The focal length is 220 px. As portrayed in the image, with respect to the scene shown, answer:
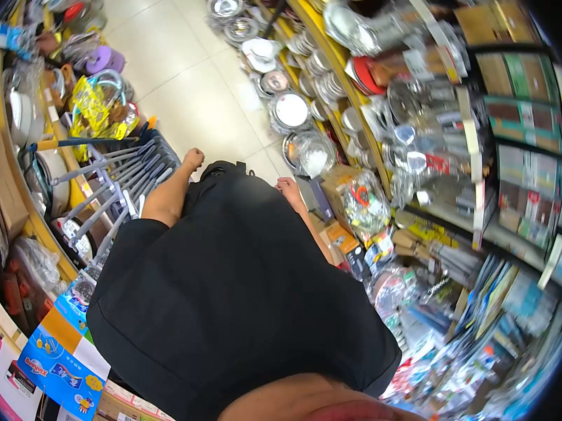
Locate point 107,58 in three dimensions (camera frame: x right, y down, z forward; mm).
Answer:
(-998, -915, 703)

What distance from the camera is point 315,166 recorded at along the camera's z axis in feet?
4.276

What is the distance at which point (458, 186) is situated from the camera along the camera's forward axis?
66.0 cm

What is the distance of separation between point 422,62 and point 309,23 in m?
0.507

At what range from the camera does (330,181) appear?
1228 mm

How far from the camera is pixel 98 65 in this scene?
0.682 meters

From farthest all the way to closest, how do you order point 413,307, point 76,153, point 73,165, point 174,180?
point 413,307 → point 76,153 → point 73,165 → point 174,180

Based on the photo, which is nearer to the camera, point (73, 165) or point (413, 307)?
point (73, 165)

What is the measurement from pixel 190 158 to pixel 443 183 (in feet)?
3.244

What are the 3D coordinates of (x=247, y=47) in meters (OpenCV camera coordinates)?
(-0.180, -1.004, 1.030)

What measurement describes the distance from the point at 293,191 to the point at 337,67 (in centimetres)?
60.8

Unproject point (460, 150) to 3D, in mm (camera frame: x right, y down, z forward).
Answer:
(634, -205, 533)

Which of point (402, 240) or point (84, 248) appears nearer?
point (84, 248)

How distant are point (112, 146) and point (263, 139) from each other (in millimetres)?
974

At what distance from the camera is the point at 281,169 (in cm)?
143.8

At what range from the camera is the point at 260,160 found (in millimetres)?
1390

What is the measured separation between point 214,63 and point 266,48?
0.387 m

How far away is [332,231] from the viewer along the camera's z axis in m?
1.321

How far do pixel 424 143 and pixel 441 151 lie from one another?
0.077 metres

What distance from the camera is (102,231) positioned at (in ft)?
1.841

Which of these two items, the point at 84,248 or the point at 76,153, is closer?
the point at 84,248

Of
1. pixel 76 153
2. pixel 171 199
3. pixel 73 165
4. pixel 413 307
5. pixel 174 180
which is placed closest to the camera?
pixel 171 199

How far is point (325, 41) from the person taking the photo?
70.5 centimetres
